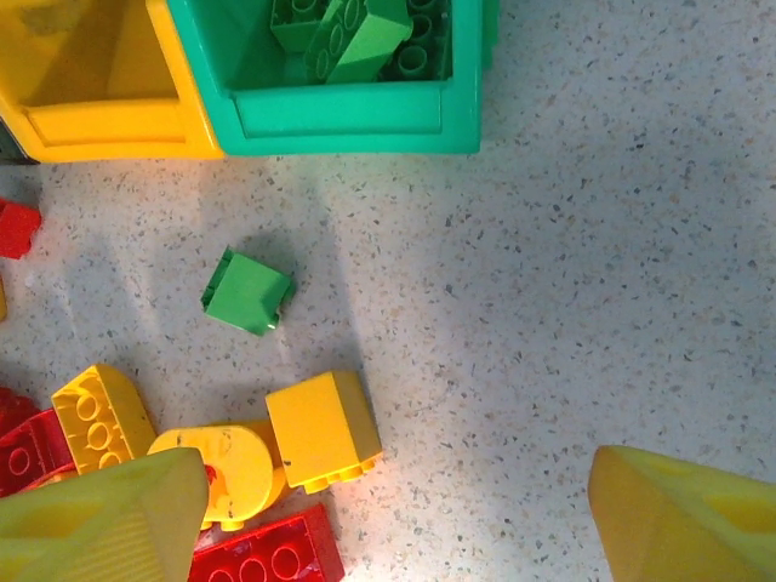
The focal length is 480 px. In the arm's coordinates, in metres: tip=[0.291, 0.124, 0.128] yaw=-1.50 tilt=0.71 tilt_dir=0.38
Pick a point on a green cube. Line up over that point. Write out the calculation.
Green cube: pixel (246, 291)
Where the gripper would land: (465, 431)
Error right in the image ≈ -0.093 m
Error up in the image ≈ 0.063 m
Image right, in the arm's axes = (cos(yaw), sin(yaw)) = (cos(-1.50), sin(-1.50)) = (0.071, -0.997)
Image up, in the arm's axes = (-sin(yaw), cos(yaw)) = (0.997, 0.071)
Move = error right * image right + error up * image up = -0.093 * (0.071, -0.997) + 0.063 * (0.997, 0.071) = (0.056, 0.097) m
Goal = tip + move = (0.291, 0.124) + (0.056, 0.097) = (0.347, 0.221) m
Length of the move = sqrt(0.056^2 + 0.097^2) = 0.112 m
Lined up before moving (within 0.02 m)? 0.112 >= 0.02, so no
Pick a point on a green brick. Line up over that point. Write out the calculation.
Green brick: pixel (359, 33)
Where the gripper would land: (465, 431)
Error right in the image ≈ -0.027 m
Error up in the image ≈ 0.154 m
Image right, in the arm's axes = (cos(yaw), sin(yaw)) = (cos(-1.50), sin(-1.50)) = (0.071, -0.997)
Image up, in the arm's axes = (-sin(yaw), cos(yaw)) = (0.997, 0.071)
Move = error right * image right + error up * image up = -0.027 * (0.071, -0.997) + 0.154 * (0.997, 0.071) = (0.152, 0.038) m
Goal = tip + move = (0.291, 0.124) + (0.152, 0.038) = (0.443, 0.162) m
Length of the move = sqrt(0.152^2 + 0.038^2) = 0.157 m
Lined up before moving (within 0.02 m)? 0.157 >= 0.02, so no
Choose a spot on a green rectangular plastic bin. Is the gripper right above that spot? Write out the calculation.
Green rectangular plastic bin: pixel (264, 108)
Where the gripper would land: (465, 431)
Error right in the image ≈ -0.074 m
Error up in the image ≈ 0.138 m
Image right, in the arm's axes = (cos(yaw), sin(yaw)) = (cos(-1.50), sin(-1.50)) = (0.071, -0.997)
Image up, in the arm's axes = (-sin(yaw), cos(yaw)) = (0.997, 0.071)
Move = error right * image right + error up * image up = -0.074 * (0.071, -0.997) + 0.138 * (0.997, 0.071) = (0.132, 0.084) m
Goal = tip + move = (0.291, 0.124) + (0.132, 0.084) = (0.423, 0.208) m
Length of the move = sqrt(0.132^2 + 0.084^2) = 0.156 m
Lined up (within 0.02 m)? 0.156 >= 0.02, so no
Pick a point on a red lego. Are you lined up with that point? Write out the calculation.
Red lego: pixel (20, 221)
Where the gripper would land: (465, 431)
Error right in the image ≈ -0.250 m
Error up in the image ≈ 0.117 m
Image right, in the arm's axes = (cos(yaw), sin(yaw)) = (cos(-1.50), sin(-1.50)) = (0.071, -0.997)
Image up, in the arm's axes = (-sin(yaw), cos(yaw)) = (0.997, 0.071)
Move = error right * image right + error up * image up = -0.250 * (0.071, -0.997) + 0.117 * (0.997, 0.071) = (0.099, 0.258) m
Goal = tip + move = (0.291, 0.124) + (0.099, 0.258) = (0.390, 0.382) m
Length of the move = sqrt(0.099^2 + 0.258^2) = 0.276 m
Lined up (within 0.02 m)? 0.276 >= 0.02, so no
